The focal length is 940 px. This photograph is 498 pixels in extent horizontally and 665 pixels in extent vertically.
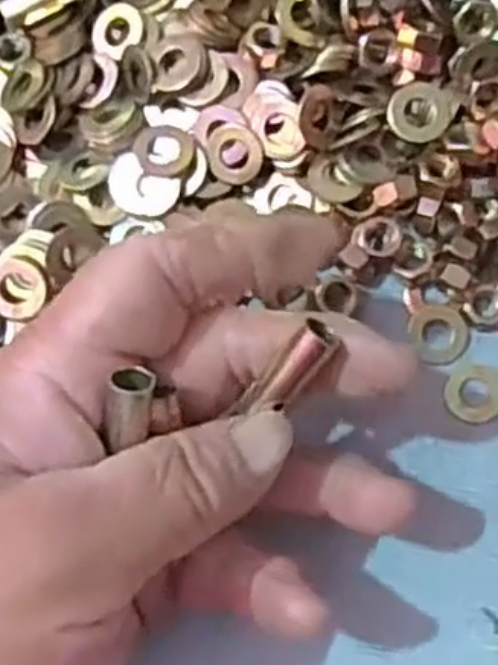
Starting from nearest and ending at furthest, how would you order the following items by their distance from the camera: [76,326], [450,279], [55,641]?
[55,641], [76,326], [450,279]

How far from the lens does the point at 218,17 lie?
0.267 metres

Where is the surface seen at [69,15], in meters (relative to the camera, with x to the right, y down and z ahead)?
(-0.053, -0.093, 0.280)

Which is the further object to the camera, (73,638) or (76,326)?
(76,326)

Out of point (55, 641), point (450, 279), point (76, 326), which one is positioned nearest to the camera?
point (55, 641)

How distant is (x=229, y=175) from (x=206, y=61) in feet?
0.103

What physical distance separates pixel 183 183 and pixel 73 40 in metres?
0.054

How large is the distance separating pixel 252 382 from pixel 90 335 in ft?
0.137

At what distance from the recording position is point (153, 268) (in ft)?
0.675

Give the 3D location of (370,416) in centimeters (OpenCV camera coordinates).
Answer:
(3.4, 2.3, 25.7)

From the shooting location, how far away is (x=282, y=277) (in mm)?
214

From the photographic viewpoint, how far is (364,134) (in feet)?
0.849

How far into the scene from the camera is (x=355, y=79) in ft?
0.866

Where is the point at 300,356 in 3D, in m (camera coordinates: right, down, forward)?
(0.012, 0.005, 0.208)

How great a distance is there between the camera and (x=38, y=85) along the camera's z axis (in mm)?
272

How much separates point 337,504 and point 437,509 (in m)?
0.042

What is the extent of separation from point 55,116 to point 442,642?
0.179 metres

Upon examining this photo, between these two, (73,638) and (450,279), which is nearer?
(73,638)

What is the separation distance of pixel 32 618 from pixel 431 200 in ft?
0.498

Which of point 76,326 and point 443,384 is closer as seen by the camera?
point 76,326

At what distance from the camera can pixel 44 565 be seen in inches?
6.89

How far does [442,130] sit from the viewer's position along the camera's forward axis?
0.835ft

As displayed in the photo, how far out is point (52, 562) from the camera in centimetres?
17.6
